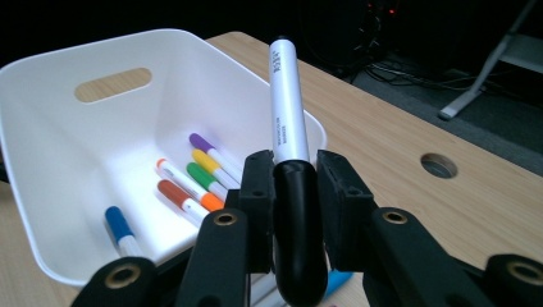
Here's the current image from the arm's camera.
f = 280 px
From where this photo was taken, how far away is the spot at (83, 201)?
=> Approx. 29.4 centimeters.
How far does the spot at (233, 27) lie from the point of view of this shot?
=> Approx. 134.1 centimeters.
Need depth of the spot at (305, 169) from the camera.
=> Approx. 9.6 centimeters.
